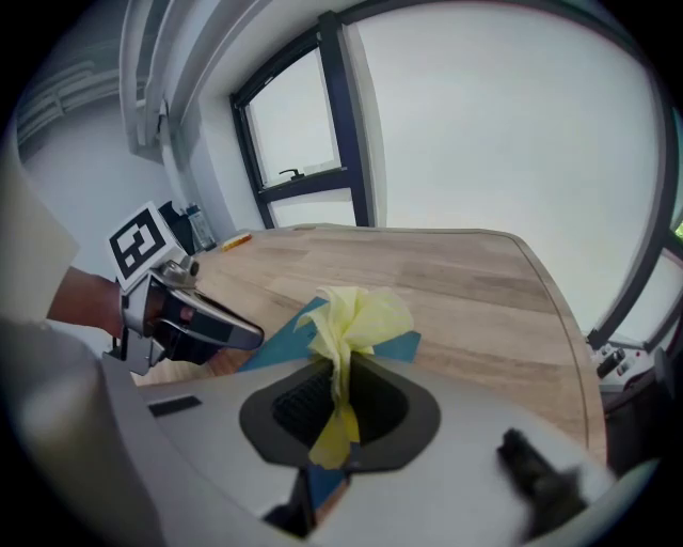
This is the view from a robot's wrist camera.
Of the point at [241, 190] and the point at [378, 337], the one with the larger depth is the point at [241, 190].
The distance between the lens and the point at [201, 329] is 11.7 cm.
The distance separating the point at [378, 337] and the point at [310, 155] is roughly 107.8 cm.
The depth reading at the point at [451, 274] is 22.8 cm.
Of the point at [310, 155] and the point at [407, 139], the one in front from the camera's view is the point at [407, 139].
